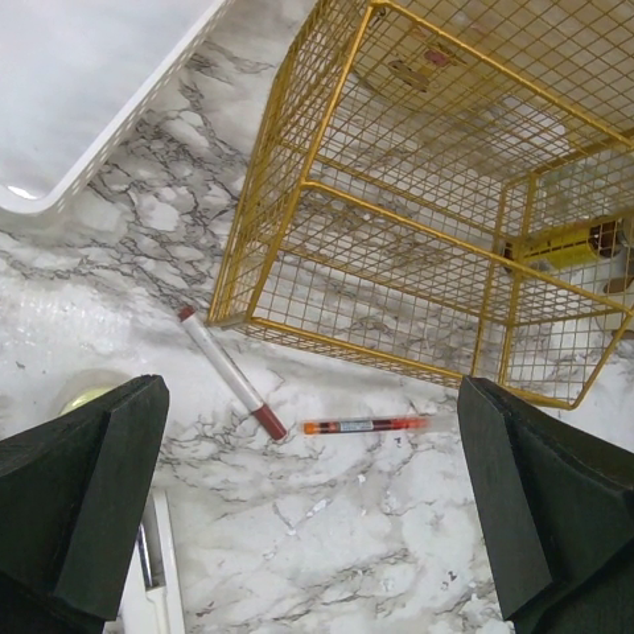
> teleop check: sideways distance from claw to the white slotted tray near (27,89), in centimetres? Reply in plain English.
In the left-right direction, the white slotted tray near (27,89) is displaced from the claw by 20.3 centimetres to the left.
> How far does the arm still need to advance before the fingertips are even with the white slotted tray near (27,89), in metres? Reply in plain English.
The fingertips would come level with the white slotted tray near (27,89) after a forward move of 0.265 metres.
